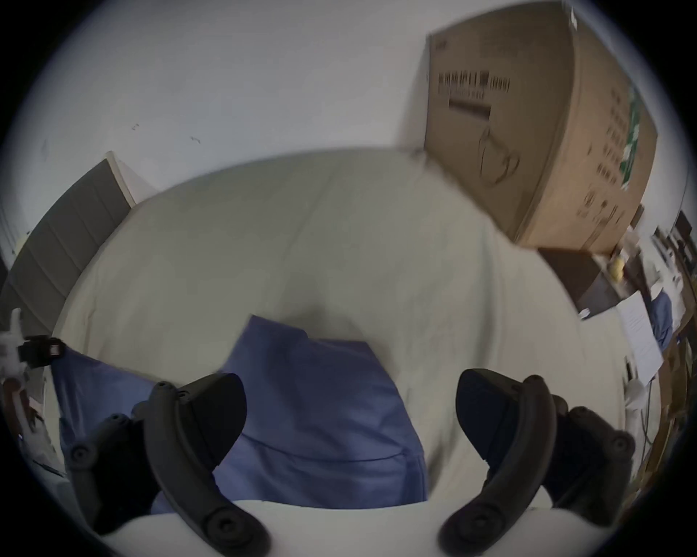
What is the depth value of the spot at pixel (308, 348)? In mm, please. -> Its depth is about 175 mm.
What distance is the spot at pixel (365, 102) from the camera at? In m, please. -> About 0.560 m.
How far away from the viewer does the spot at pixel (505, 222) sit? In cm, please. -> About 30.9 cm from the camera.
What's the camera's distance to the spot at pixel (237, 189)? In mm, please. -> Roughly 483 mm.
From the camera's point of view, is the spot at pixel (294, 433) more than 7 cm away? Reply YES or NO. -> YES
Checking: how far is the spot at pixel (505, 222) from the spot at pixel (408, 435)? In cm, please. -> 38.7 cm
